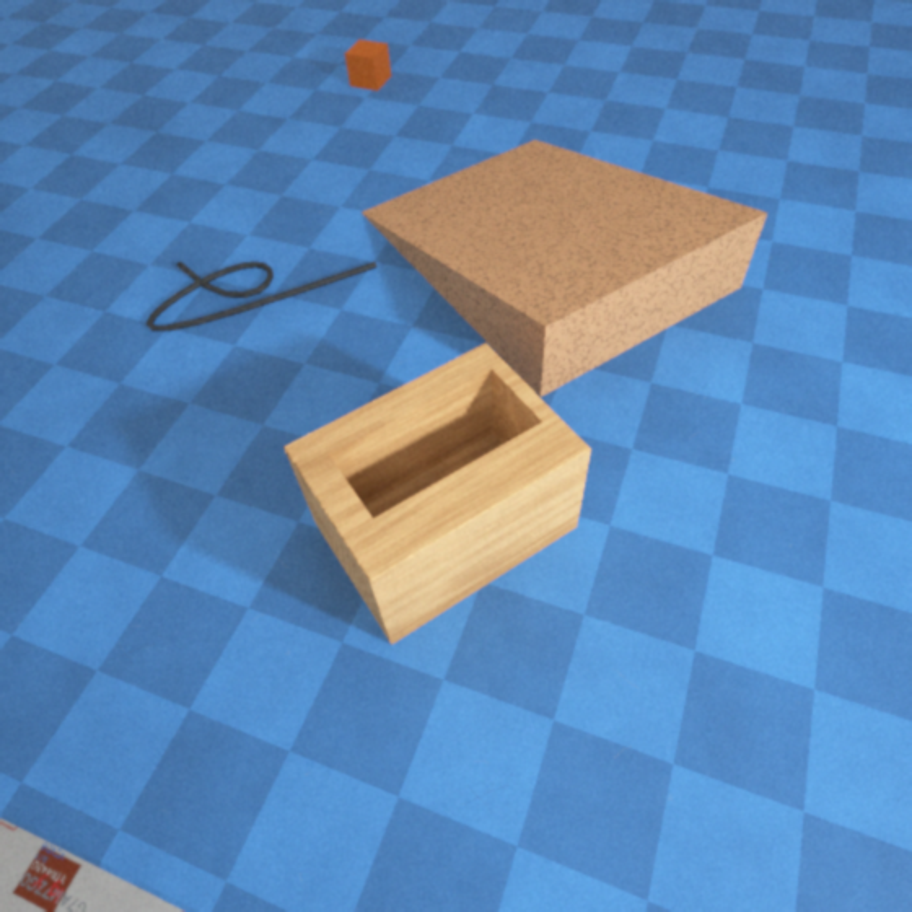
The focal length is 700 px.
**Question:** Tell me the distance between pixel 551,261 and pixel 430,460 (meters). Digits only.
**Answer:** 0.138

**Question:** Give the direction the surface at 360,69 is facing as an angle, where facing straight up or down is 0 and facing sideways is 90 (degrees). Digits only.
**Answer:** 90

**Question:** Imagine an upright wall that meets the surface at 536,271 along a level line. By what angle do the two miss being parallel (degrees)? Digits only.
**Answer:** 76

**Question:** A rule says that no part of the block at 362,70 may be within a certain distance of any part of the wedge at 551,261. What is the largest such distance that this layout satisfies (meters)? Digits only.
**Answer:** 0.141

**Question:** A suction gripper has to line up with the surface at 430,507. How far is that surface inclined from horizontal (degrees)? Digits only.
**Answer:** 0

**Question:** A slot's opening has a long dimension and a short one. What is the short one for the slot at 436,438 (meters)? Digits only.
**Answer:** 0.037

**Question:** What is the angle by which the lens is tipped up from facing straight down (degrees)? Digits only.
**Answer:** 36

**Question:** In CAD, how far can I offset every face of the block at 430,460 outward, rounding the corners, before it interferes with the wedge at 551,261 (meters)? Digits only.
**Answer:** 0.035

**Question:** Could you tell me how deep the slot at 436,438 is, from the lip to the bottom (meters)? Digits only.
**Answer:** 0.047

